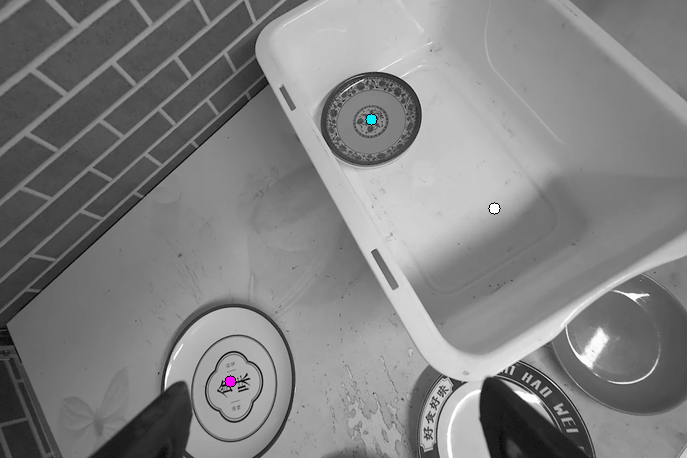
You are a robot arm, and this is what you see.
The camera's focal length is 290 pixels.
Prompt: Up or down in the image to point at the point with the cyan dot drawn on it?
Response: up

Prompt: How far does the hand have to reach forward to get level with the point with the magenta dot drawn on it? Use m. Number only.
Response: 0.202

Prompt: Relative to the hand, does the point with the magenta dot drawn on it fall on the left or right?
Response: left

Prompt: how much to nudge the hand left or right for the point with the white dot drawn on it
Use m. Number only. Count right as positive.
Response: 0.227

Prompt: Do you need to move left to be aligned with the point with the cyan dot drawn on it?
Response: Nope

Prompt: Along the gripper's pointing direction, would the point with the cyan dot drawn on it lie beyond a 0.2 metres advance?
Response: Yep

